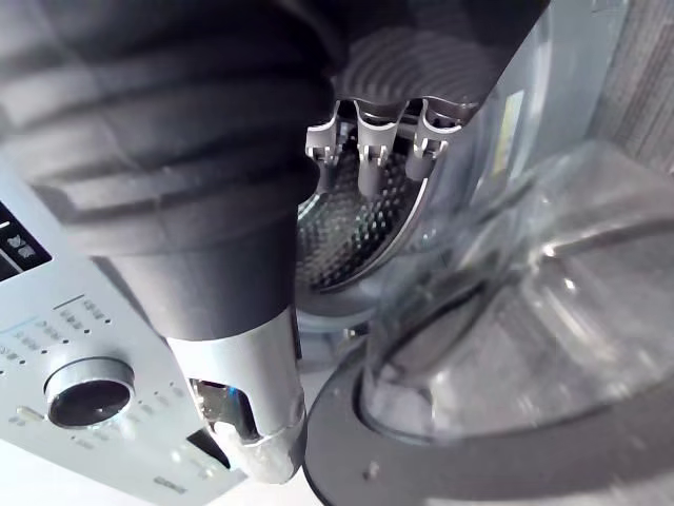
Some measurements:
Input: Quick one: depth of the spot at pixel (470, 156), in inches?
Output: Depth: 16 in.
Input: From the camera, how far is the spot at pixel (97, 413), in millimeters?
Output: It's about 252 mm away.
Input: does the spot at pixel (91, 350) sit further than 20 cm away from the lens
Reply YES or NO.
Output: YES
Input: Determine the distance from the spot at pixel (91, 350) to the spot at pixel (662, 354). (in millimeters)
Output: roughly 334 mm
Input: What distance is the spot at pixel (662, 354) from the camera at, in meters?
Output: Roughly 0.12 m.
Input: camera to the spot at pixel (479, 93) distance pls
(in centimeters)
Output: Close to 10 cm.
